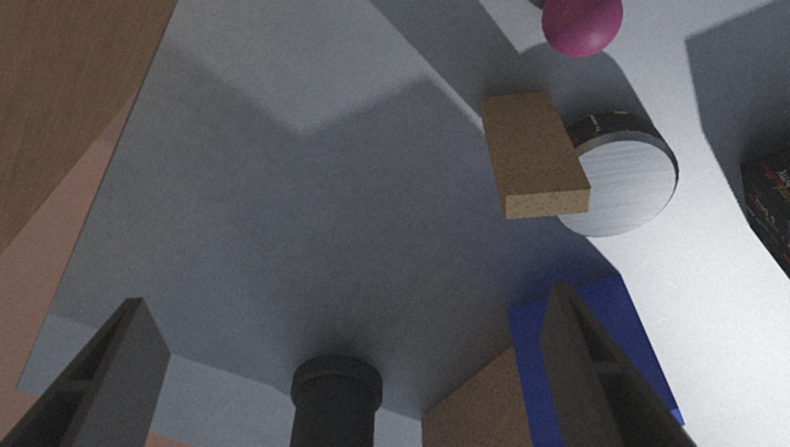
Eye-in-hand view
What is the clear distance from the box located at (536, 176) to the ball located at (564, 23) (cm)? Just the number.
3

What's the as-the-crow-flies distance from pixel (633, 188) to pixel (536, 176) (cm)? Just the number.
11

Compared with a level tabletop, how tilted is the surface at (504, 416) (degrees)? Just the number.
90

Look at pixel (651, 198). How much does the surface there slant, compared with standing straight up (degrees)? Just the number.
90

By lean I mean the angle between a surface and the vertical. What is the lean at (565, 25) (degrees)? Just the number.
53

